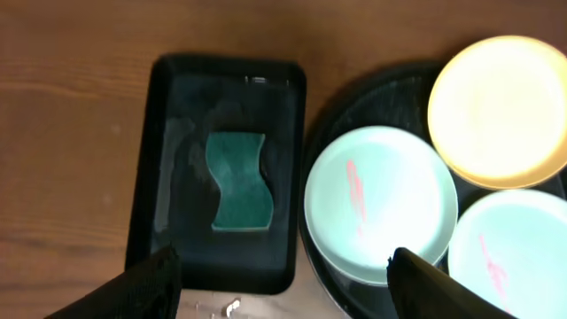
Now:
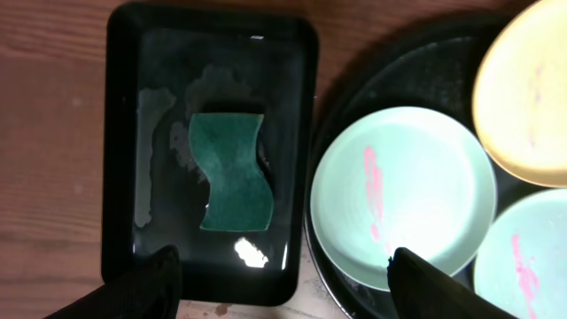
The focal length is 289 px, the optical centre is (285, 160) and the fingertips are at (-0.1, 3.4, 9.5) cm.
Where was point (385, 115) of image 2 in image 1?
[362, 134]
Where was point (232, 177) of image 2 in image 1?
[240, 183]
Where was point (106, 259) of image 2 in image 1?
[128, 257]
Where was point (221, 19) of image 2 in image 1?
[233, 65]
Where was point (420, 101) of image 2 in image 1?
[389, 124]
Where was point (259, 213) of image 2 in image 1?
[261, 214]
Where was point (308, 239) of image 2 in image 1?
[303, 239]
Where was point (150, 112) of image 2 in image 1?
[174, 136]
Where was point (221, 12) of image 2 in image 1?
[233, 60]
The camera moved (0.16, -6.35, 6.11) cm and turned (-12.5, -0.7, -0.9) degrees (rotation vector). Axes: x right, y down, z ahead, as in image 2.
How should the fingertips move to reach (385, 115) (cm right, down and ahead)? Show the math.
Same point in image 1: (362, 134)
Lens distortion: small
Without the rotation = (362, 134) rotated by (12.5, 0.7, 0.9) degrees = (370, 69)
Shift in y = 69 - 115 = -46 px
Pixels from centre = 69 - 160 = -91 px
Depth = (focal length * move down - pixels from centre * move ahead) / shift = (289 * (-6.35) - (-91) * 6.11) / (-46) = (-1835.15 - (-556.01)) / (-46) = -1279.14 / (-46) = 27.8 cm
Right of the camera = (x - centre x) * depth / focal length = (385 - 285) * 27.8 / 289 = 9.6 cm
Down from the camera = (y - centre y) * depth / focal length = (115 - 160) * 27.8 / 289 = -4.3 cm
Offset = (right, down, depth) - fingertips = (9.6, -4.3, 27.8) - (-0.1, 3.4, 9.5) = (9.7, -7.7, 18.3) cm
Between the fingers? no
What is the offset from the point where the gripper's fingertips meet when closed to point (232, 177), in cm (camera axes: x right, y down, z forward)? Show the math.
Same point in image 1: (240, 183)
Lens distortion: small
Without the rotation = (240, 183) rotated by (12.5, 0.7, 0.9) degrees = (243, 119)
Shift in y = 119 - 177 = -58 px
Pixels from centre = 119 - 160 = -41 px
Depth = (focal length * move down - pixels from centre * move ahead) / shift = (289 * (-6.35) - (-41) * 6.11) / (-58) = (-1835.15 - (-250.51)) / (-58) = -1584.64 / (-58) = 27.3 cm
Right of the camera = (x - centre x) * depth / focal length = (232 - 285) * 27.3 / 289 = -5.0 cm
Down from the camera = (y - centre y) * depth / focal length = (177 - 160) * 27.3 / 289 = 1.6 cm
Offset = (right, down, depth) - fingertips = (-5.0, 1.6, 27.3) - (-0.1, 3.4, 9.5) = (-4.9, -1.8, 17.8) cm
Between the fingers? no
